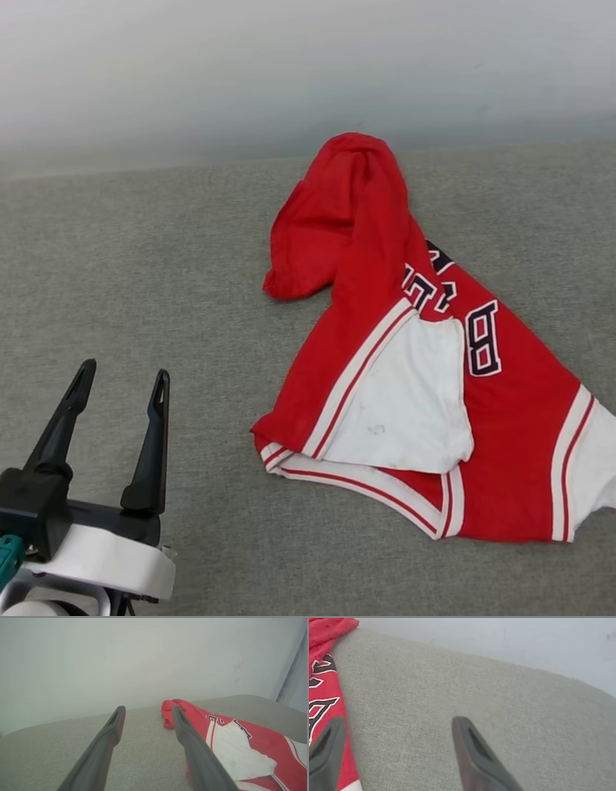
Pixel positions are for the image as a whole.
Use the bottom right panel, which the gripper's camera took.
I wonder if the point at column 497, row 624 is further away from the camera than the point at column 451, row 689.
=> Yes
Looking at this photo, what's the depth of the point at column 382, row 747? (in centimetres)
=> Estimated at 25.4 cm.
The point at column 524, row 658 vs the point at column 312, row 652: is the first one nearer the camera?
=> No
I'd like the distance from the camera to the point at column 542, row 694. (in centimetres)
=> I'd estimate 41.5 cm.
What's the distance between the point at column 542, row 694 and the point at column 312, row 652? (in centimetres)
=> I'd say 31.7 cm.
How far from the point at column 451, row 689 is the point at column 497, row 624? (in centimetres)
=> It comes to 29.1 cm.
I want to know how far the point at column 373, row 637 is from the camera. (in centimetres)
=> Close to 41.9 cm.
